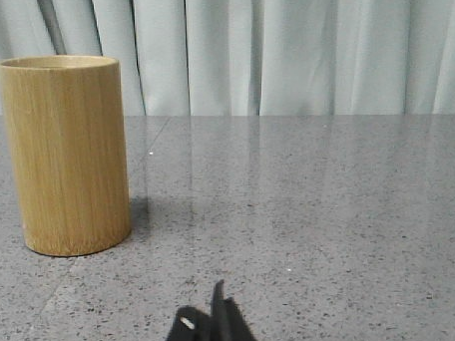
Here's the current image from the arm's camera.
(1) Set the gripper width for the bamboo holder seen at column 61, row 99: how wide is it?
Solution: 3.0 inches
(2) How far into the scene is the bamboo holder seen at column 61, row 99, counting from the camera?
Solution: 12.1 inches
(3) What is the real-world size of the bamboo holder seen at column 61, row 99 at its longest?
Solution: 5.9 inches
